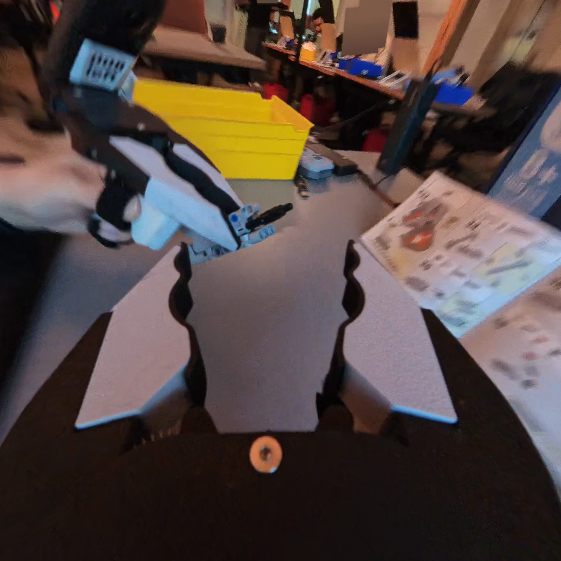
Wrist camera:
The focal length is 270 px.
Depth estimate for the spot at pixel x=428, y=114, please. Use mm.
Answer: 2900
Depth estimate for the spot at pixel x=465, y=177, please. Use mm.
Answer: 2890
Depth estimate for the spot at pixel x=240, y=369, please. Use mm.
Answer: 226
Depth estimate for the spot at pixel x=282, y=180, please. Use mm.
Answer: 505
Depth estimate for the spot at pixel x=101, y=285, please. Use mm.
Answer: 257
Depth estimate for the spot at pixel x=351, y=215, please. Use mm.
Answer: 452
